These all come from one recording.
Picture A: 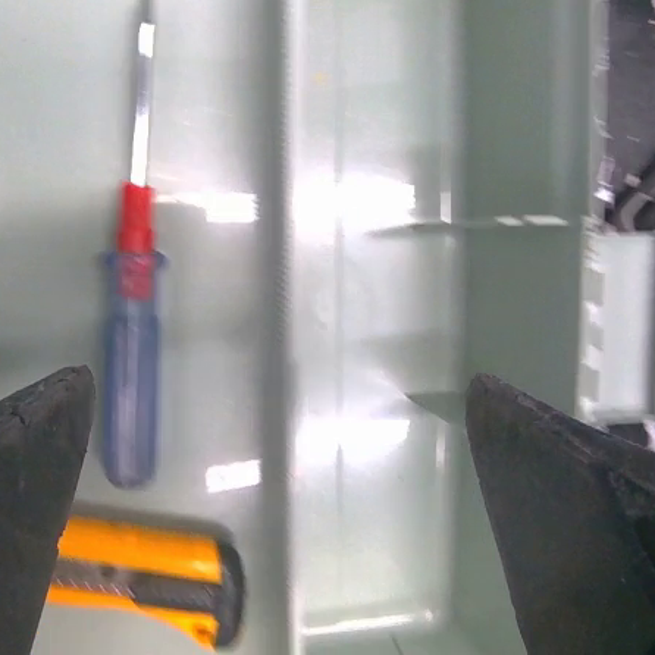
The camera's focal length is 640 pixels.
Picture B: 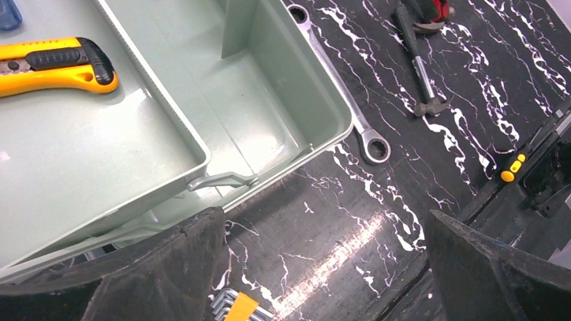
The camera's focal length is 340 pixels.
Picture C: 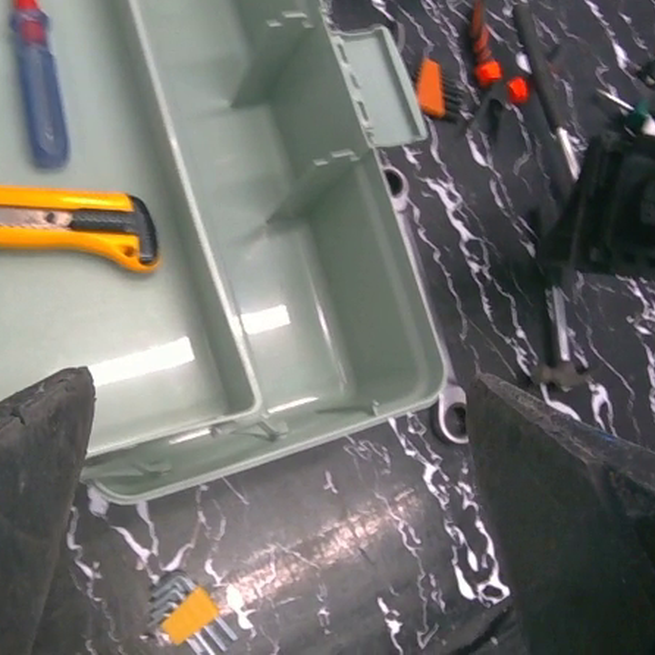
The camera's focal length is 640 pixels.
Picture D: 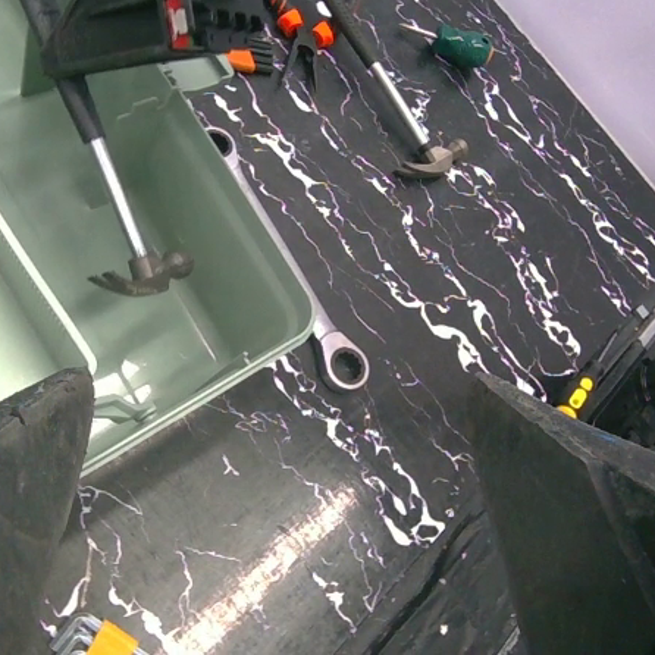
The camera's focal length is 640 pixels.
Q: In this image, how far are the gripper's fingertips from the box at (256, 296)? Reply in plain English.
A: Measured at the fingertips, my distance to the box at (256, 296) is 23.3 cm.
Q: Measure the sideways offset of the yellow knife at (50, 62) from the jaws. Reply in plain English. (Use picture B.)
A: With respect to the gripper tips, the lateral displacement of the yellow knife at (50, 62) is 16.8 cm left.
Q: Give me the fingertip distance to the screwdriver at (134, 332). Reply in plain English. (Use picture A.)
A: The distance from the fingertips to the screwdriver at (134, 332) is 7.9 cm.
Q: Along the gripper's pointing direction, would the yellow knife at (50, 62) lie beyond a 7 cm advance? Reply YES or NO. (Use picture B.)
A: YES
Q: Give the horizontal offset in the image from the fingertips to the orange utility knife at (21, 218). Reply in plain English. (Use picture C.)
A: Relative to the jaws, the side-to-side position of the orange utility knife at (21, 218) is 12.2 cm left.
